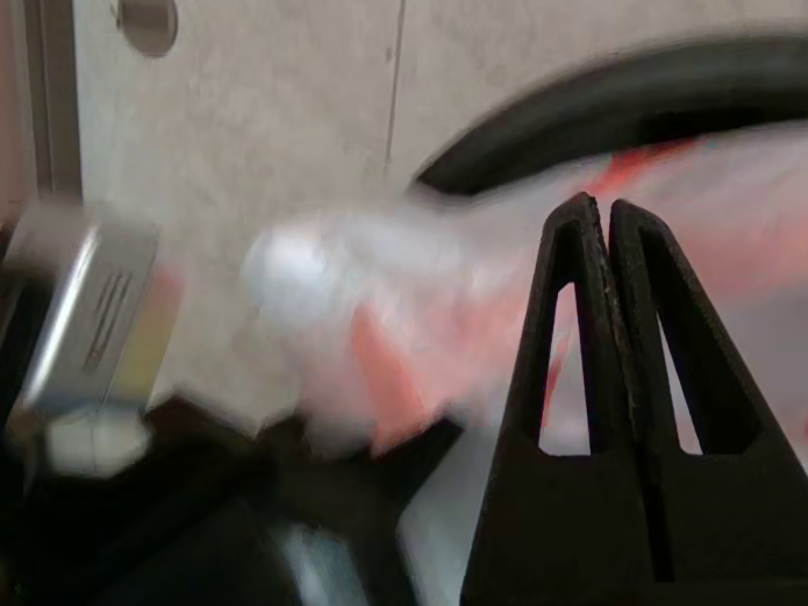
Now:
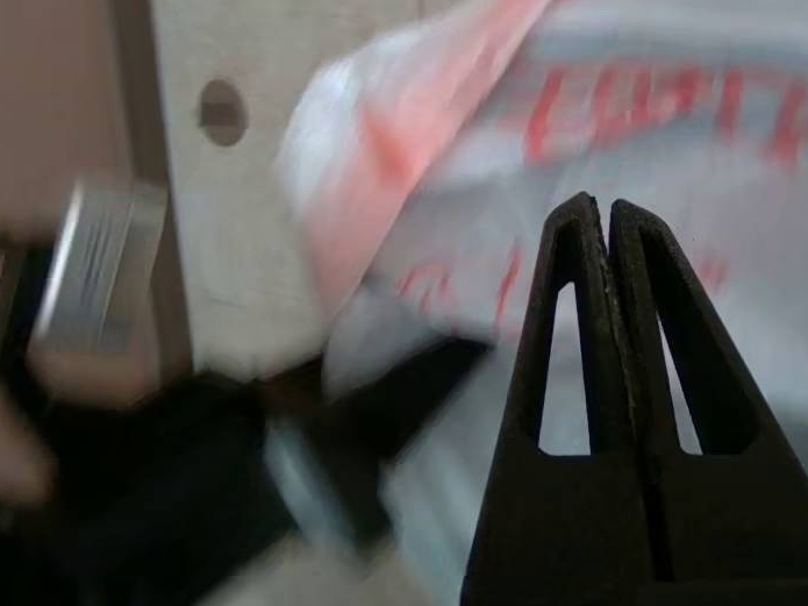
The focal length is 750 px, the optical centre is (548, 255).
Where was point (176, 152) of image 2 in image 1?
[84, 49]
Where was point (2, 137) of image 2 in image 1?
out of view
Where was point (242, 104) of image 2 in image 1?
[174, 10]
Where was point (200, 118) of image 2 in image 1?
[119, 16]
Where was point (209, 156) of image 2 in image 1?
[127, 63]
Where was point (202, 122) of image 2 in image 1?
[122, 22]
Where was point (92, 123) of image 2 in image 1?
out of view
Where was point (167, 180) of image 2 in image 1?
[71, 84]
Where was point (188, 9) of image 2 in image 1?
out of view
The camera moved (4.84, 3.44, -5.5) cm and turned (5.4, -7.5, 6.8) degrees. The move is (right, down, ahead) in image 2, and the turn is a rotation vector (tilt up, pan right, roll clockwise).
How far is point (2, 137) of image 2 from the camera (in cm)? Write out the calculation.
In image 1: out of view, so can't triangulate
Depth by eye: about 59.4 cm
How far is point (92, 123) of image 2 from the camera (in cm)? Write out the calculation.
In image 1: out of view, so can't triangulate
Depth by eye: about 65.5 cm
